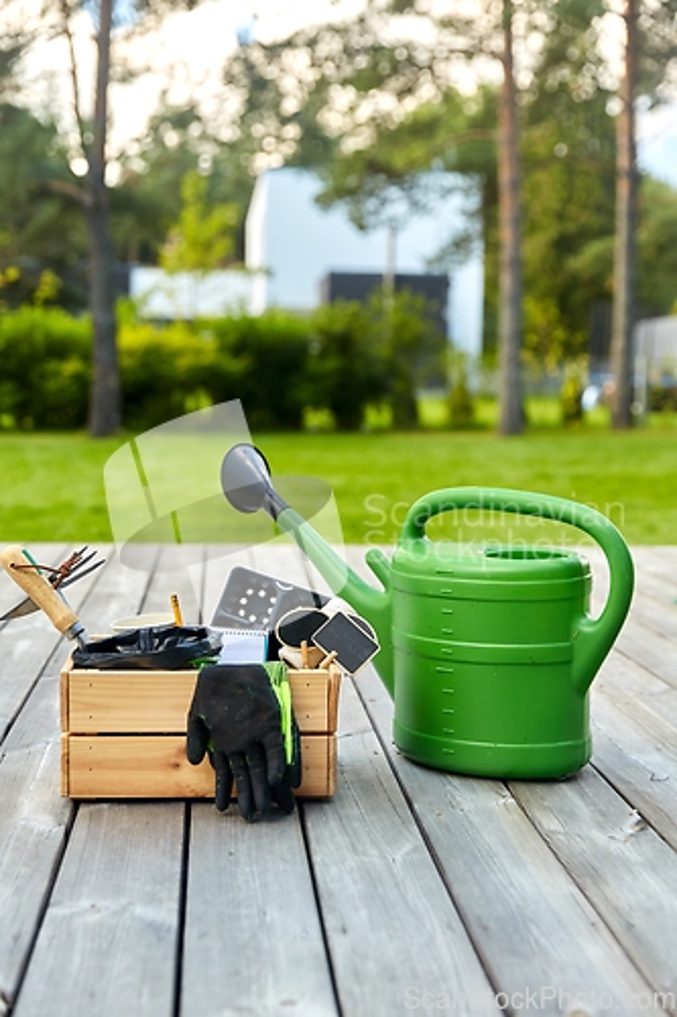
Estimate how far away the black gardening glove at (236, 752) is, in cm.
172.4
